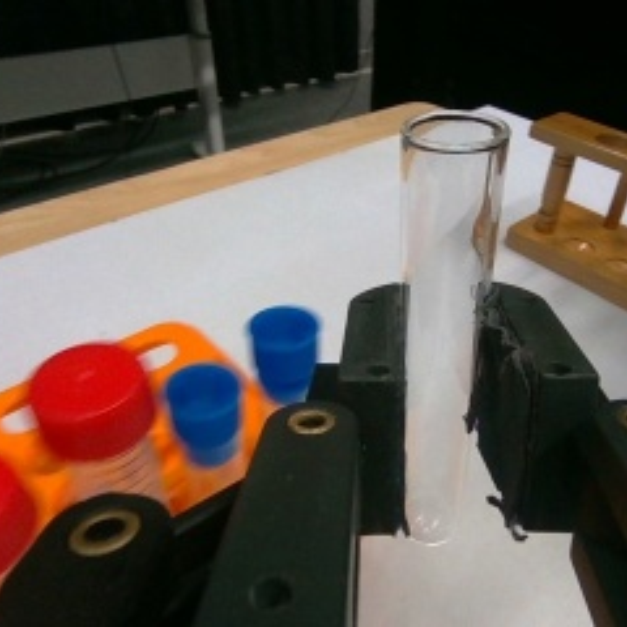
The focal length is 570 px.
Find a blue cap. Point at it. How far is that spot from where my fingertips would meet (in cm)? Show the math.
Where the fingertips would meet: at (437, 352), depth ≈ 11.4 cm
Blue cap: at (202, 385), depth ≈ 11.9 cm
Ahead = object depth − fingertip depth = 11.9 − 11.4 = 0.5 cm
Right of the fingertips ≈ -4.9 cm
Down from the fingertips ≈ 0.7 cm
Total distance = √(ahead² + right² + down²) = √(0.5² + (-4.9)² + 0.7²) = 5.0 cm
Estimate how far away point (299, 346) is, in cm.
12.4
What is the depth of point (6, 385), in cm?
26.4
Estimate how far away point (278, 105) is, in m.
2.296
